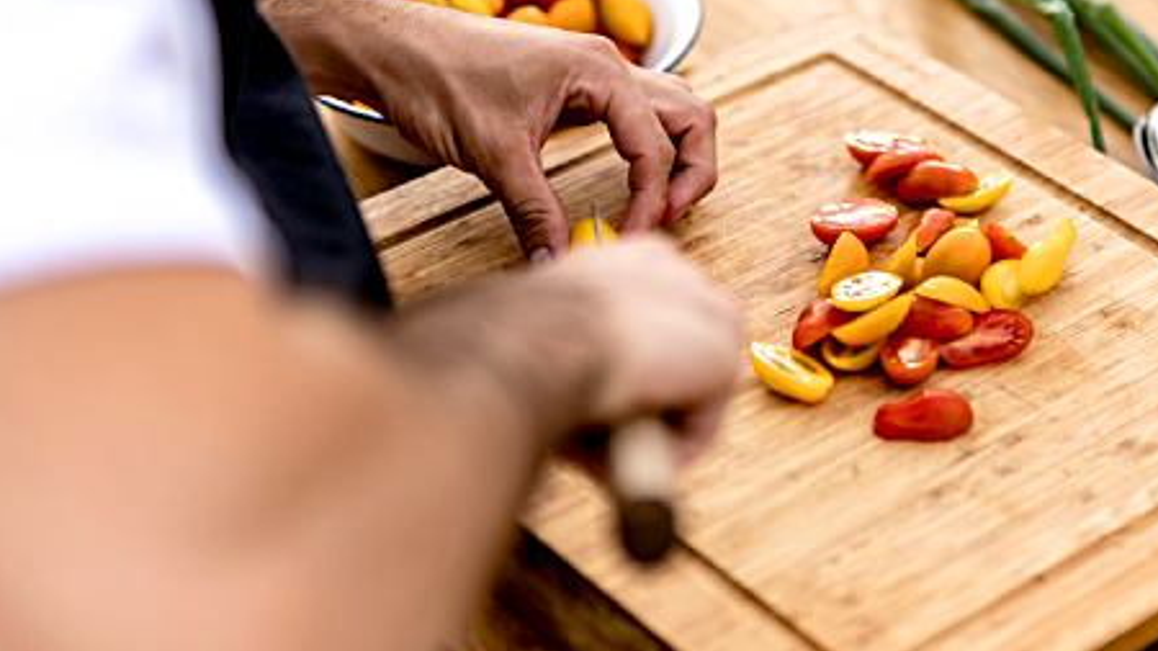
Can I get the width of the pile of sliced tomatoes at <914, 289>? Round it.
12 cm, roughly.
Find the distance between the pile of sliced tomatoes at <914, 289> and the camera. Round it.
About 154 cm.
